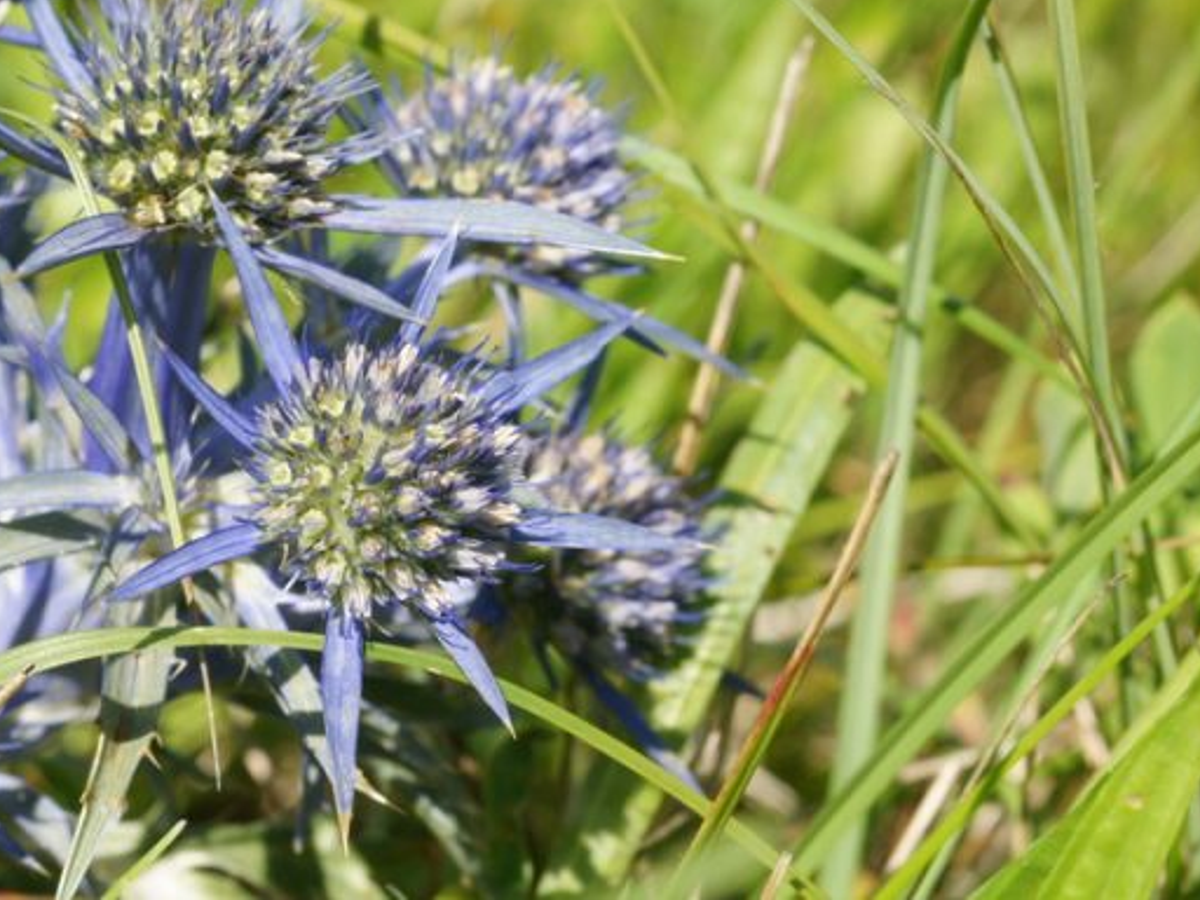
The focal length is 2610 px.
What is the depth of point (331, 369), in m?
0.16
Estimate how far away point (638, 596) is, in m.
0.18
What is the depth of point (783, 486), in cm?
20.3
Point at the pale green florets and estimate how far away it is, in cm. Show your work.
Pixel: (207, 120)
Edges: (64, 94), (341, 148)
Size in pixels = sqrt((341 - 64)^2 + (148 - 94)^2) = 282 px
True size ≈ 1.7 cm
Depth = focal length * true size / size in pixels = 2610 * 1.7 / 282 = 15.7 cm
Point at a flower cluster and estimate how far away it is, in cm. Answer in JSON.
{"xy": [308, 399], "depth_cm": 15.9}
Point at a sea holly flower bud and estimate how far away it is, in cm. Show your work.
Pixel: (383, 488)
Edges: (345, 826), (453, 230)
Size in pixels = sqrt((453 - 345)^2 + (826 - 230)^2) = 606 px
True size ≈ 3.7 cm
Depth = focal length * true size / size in pixels = 2610 * 3.7 / 606 = 15.9 cm
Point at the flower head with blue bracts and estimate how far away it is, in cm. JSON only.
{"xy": [223, 108], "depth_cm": 16.1}
